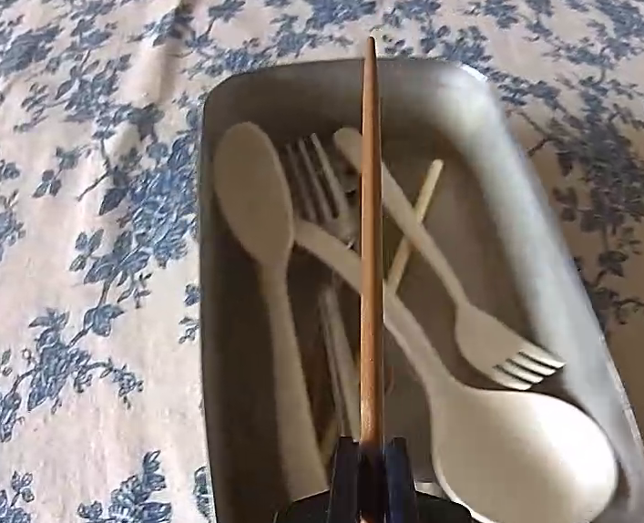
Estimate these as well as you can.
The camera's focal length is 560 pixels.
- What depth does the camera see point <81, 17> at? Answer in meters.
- Approximately 0.371 meters.
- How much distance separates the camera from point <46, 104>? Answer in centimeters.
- I'd estimate 31.2 centimeters.
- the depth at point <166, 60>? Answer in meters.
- Around 0.327 meters.
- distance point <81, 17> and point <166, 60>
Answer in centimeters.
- That's roughly 11.5 centimeters.
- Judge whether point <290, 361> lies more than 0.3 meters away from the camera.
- No
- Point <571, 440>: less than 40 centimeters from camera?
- Yes
